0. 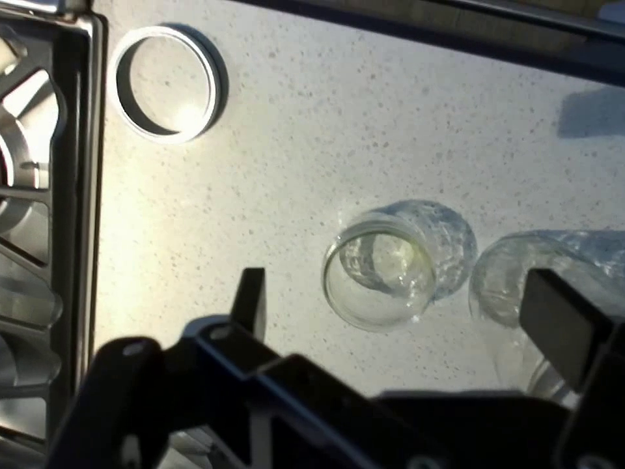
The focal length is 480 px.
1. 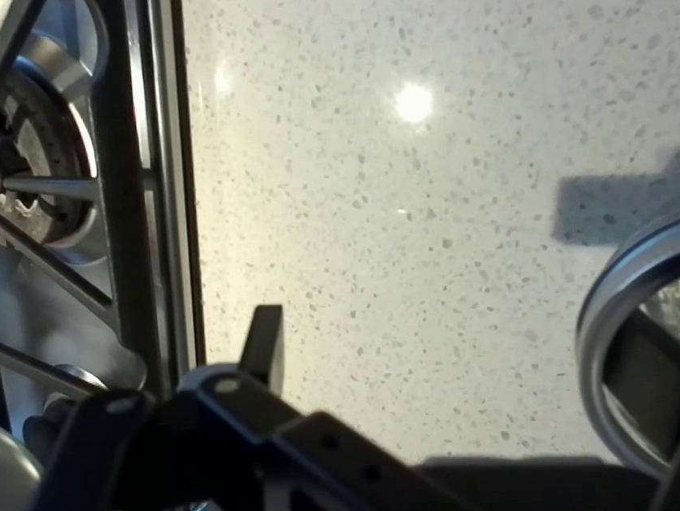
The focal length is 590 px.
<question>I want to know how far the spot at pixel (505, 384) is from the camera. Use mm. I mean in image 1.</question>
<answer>256 mm.</answer>
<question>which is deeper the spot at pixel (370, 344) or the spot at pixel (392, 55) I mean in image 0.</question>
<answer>The spot at pixel (370, 344) is the more distant one.</answer>
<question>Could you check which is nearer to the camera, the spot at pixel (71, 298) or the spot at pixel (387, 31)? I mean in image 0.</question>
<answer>The spot at pixel (387, 31), by the look of it.</answer>
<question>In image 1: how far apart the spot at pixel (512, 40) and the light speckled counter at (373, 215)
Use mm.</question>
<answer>Close to 89 mm.</answer>
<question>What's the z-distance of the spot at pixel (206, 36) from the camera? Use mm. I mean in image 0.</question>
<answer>366 mm or so.</answer>
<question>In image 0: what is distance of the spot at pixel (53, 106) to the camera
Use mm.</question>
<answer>Roughly 425 mm from the viewpoint.</answer>
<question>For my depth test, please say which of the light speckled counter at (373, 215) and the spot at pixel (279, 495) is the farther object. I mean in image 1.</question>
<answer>The light speckled counter at (373, 215) is further away.</answer>
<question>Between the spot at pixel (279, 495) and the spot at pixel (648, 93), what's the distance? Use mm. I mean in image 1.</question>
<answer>Roughly 176 mm in a straight line.</answer>
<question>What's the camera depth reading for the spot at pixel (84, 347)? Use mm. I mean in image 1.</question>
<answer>Maybe 454 mm.</answer>
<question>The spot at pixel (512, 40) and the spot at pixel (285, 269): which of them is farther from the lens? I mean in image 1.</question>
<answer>I'd go with the spot at pixel (285, 269).</answer>
